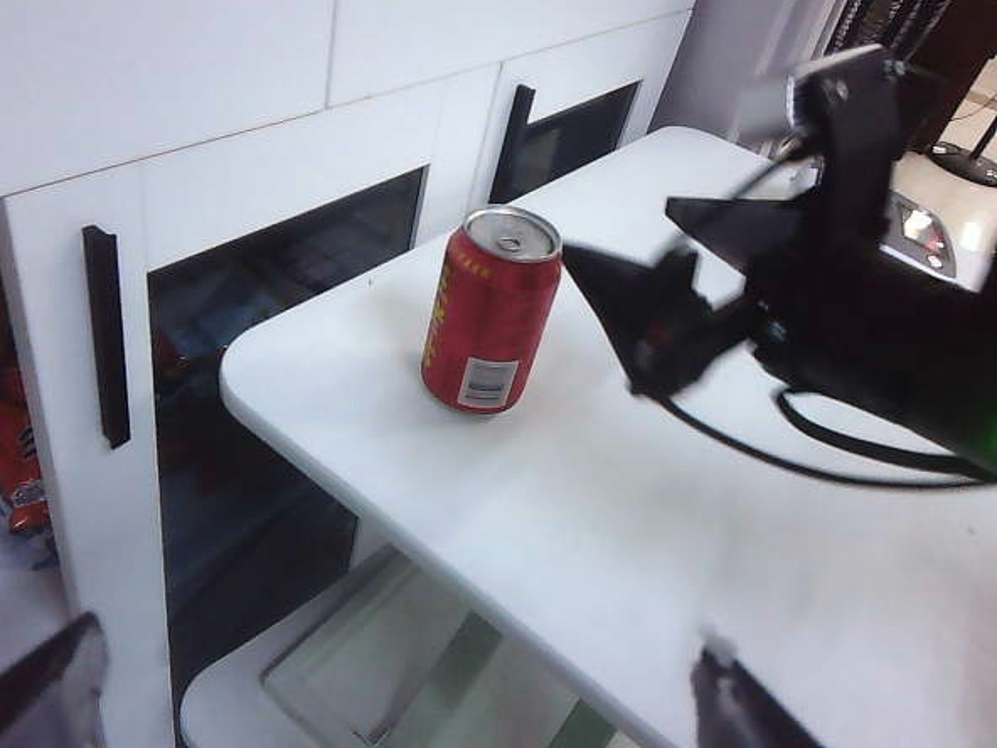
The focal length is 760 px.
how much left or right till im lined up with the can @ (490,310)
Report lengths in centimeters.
1.6cm right
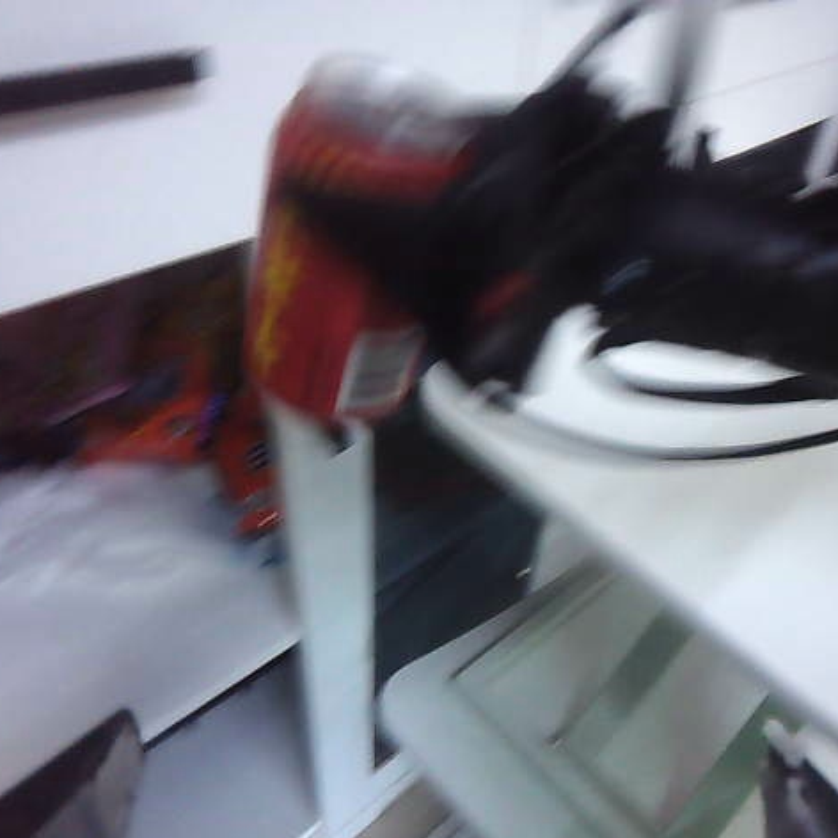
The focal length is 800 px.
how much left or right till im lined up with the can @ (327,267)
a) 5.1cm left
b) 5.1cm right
a
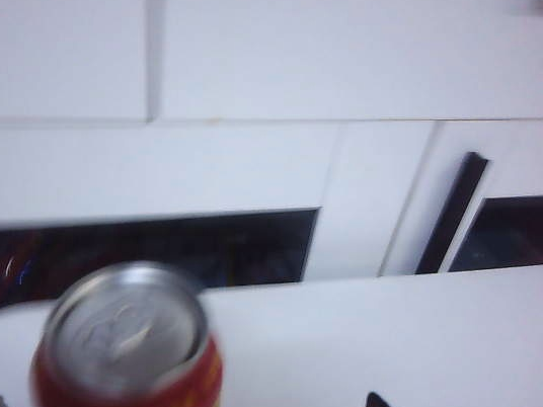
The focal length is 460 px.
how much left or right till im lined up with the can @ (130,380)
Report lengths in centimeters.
2.0cm left
